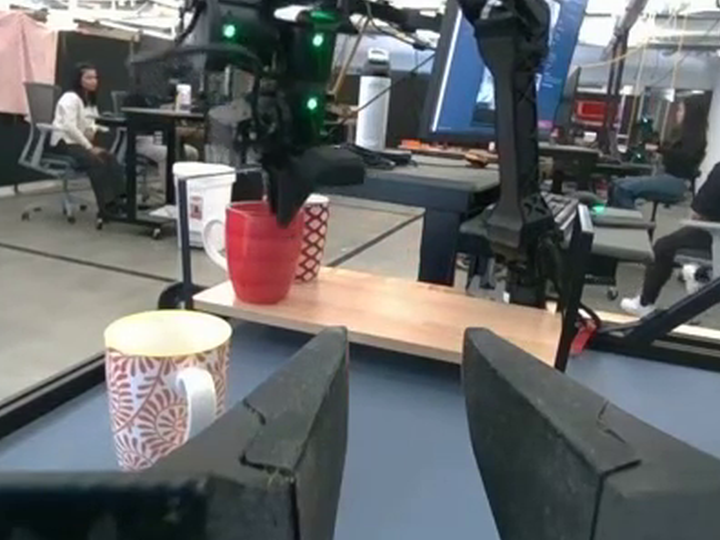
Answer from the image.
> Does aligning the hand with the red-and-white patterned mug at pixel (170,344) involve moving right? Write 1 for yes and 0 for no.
0
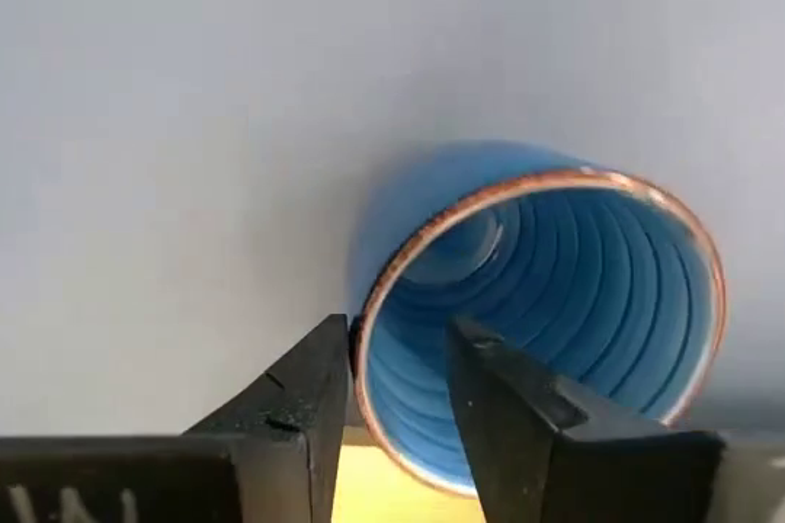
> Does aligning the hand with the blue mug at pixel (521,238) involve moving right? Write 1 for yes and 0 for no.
1
